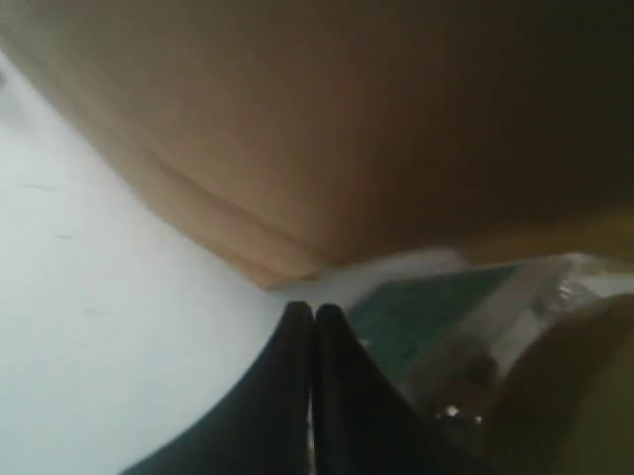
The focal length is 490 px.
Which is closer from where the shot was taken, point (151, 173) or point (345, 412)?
point (345, 412)

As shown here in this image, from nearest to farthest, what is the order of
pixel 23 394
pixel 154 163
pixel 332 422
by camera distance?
pixel 332 422
pixel 23 394
pixel 154 163

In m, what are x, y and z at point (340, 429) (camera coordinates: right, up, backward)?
(0.004, -0.030, -0.070)

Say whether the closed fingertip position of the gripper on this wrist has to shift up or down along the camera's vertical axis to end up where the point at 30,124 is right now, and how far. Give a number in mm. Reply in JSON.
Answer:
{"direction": "up", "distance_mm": 76}

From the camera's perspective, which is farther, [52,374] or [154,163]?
[154,163]

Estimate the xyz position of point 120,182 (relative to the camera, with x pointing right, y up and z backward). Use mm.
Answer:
(-95, 17, -239)

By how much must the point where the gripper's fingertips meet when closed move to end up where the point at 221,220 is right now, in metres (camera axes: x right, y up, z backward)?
(-0.046, 0.030, -0.120)

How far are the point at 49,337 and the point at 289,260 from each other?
111 millimetres

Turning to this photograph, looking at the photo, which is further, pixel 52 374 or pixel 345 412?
pixel 52 374

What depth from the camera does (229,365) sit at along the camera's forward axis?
22.8cm

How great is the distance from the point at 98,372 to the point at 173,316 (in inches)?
1.51

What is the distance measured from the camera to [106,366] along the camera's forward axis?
0.22m

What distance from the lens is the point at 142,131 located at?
23.6 cm

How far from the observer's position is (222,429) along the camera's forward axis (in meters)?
0.07

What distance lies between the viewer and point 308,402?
0.268ft

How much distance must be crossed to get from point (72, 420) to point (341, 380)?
0.17m

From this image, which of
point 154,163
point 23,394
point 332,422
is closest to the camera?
point 332,422

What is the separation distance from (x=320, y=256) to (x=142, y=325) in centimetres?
9.0

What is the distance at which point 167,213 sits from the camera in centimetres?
23.9

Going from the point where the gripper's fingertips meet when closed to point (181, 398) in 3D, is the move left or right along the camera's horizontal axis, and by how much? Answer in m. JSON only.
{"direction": "left", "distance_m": 0.059}

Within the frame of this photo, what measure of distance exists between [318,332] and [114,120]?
18.0 cm

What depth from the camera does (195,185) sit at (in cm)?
23.9

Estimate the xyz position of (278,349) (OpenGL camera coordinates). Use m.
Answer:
(-0.007, -0.026, -0.094)

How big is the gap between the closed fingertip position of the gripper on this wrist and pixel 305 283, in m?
0.12

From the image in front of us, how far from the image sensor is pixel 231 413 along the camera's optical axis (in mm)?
73

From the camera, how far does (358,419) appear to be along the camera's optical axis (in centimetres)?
7.3

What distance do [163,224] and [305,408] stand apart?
17.9cm
